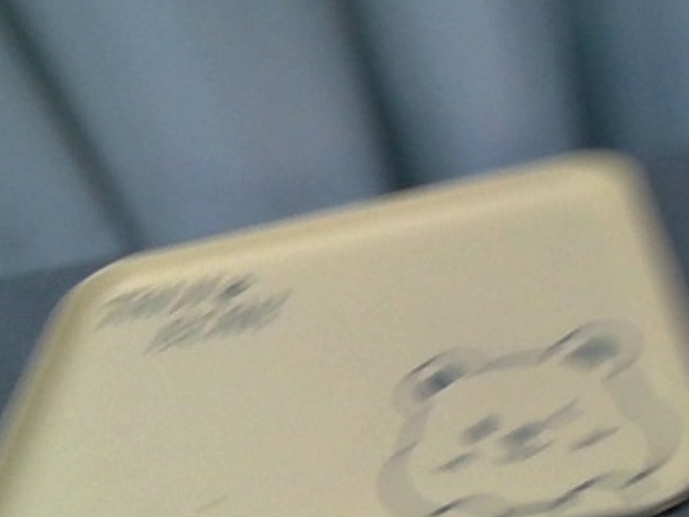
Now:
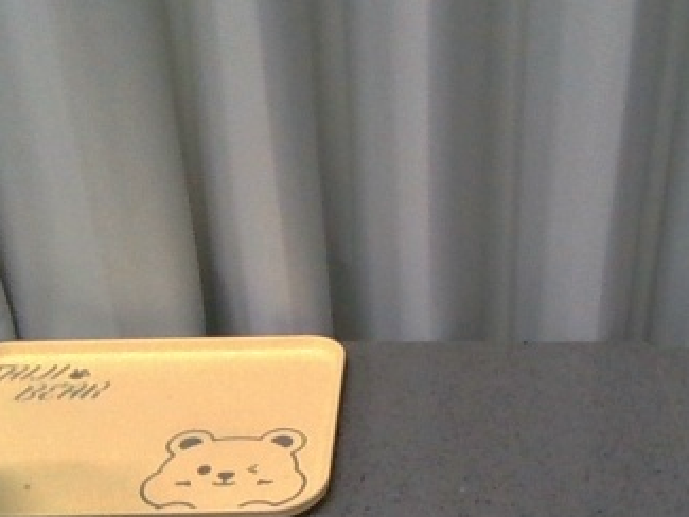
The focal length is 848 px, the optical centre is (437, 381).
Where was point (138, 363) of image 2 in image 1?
[313, 257]
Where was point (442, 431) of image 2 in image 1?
out of view
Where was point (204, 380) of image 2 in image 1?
[420, 266]
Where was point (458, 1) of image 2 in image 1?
out of view
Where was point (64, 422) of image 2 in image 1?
[236, 377]
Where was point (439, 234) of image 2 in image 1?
out of view
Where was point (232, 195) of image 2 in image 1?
out of view
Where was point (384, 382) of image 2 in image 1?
out of view
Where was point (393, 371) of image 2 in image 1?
out of view
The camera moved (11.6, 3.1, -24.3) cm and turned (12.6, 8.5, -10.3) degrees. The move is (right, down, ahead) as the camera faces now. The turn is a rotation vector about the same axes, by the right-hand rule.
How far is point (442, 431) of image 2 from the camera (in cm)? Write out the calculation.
Same point in image 1: out of view, so can't triangulate
Estimated depth ~ 61.0 cm
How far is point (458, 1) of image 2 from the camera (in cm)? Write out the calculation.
Same point in image 1: out of view, so can't triangulate
Estimated depth ~ 62.2 cm
